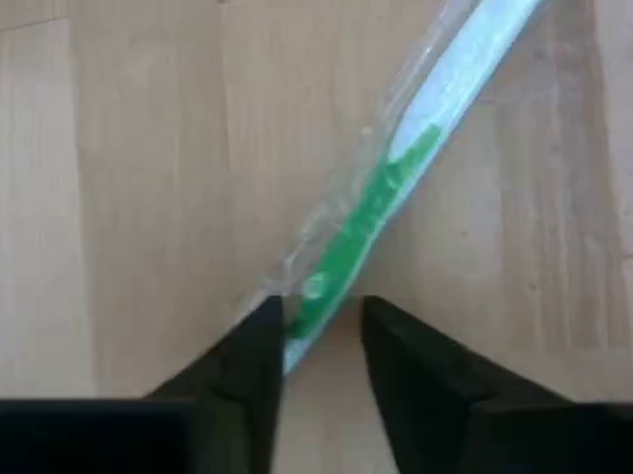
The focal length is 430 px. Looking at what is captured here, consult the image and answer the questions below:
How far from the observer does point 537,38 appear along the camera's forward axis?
105 mm

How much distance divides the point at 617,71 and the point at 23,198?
0.526 ft

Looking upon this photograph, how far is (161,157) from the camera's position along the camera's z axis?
11.6 cm

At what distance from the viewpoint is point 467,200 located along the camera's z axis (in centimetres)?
10.7

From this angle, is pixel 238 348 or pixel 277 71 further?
pixel 277 71

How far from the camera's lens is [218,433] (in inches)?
1.62

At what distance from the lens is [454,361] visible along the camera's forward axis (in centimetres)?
7.1

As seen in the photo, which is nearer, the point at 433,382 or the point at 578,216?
the point at 433,382

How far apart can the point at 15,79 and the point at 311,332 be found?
116mm

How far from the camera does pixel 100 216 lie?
11.8 centimetres

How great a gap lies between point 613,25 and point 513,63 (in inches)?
0.88

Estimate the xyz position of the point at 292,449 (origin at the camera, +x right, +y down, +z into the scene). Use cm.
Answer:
(-0.7, 5.6, 11.1)

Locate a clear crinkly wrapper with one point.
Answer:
(365, 216)

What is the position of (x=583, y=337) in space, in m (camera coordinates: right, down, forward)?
(0.062, 0.024, 0.104)

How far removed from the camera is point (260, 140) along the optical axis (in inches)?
4.43

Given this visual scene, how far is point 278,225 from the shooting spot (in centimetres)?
11.2

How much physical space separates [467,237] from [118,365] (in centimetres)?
10.1
